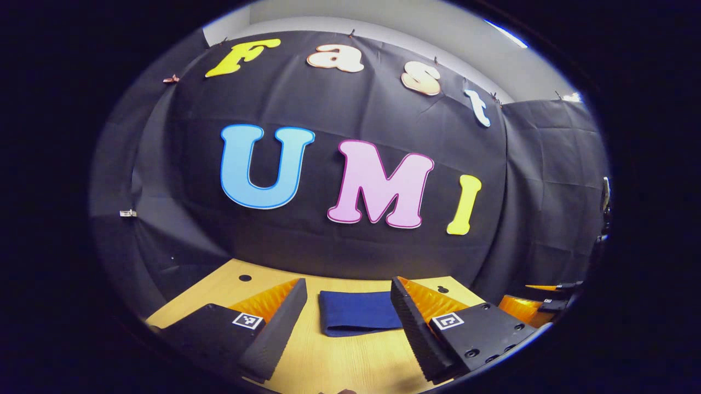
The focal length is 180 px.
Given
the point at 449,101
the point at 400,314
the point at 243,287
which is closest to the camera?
the point at 400,314

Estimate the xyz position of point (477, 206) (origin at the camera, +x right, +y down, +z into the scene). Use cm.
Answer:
(58.5, 3.2, 65.2)

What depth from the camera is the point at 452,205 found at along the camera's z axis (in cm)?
62.5

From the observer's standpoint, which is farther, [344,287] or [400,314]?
[344,287]

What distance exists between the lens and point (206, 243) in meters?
0.507

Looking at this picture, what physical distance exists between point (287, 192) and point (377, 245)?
1.222 ft

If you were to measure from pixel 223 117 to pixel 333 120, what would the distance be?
418 mm

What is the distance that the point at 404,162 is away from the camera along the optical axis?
57.8cm

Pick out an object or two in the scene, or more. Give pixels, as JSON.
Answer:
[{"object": "wooden bench", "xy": [339, 360]}]

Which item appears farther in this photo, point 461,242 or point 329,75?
point 461,242

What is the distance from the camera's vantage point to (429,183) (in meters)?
0.599

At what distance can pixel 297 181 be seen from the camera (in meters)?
0.528

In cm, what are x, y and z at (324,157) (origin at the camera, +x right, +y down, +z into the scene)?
(-8.1, -15.4, 53.8)

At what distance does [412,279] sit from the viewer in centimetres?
66.7

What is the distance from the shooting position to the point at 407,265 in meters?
0.644

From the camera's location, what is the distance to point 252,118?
47.8 centimetres

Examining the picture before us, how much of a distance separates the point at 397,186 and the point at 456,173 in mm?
284

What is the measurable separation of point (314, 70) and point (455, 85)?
0.712 metres
